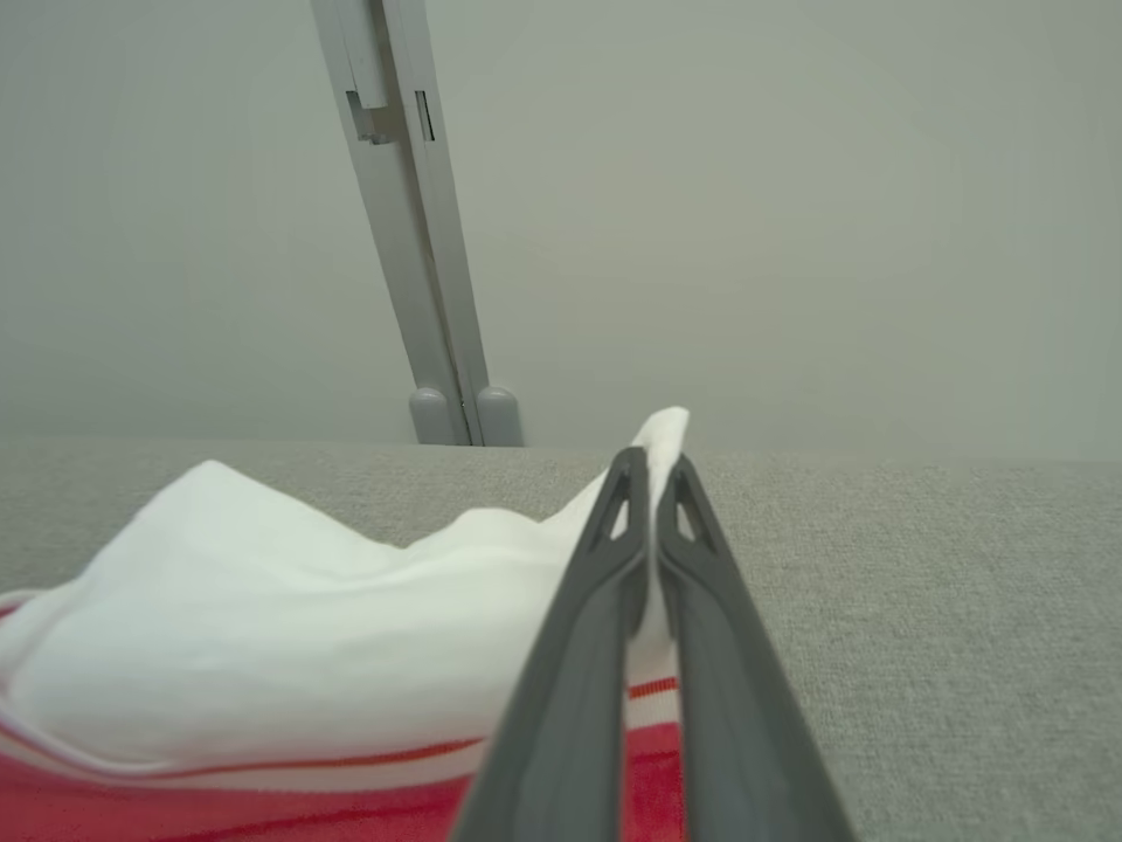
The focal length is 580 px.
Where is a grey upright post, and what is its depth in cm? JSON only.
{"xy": [410, 222], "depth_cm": 49.1}
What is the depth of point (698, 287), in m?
0.513
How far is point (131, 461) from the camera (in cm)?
29.0
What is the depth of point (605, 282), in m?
0.514
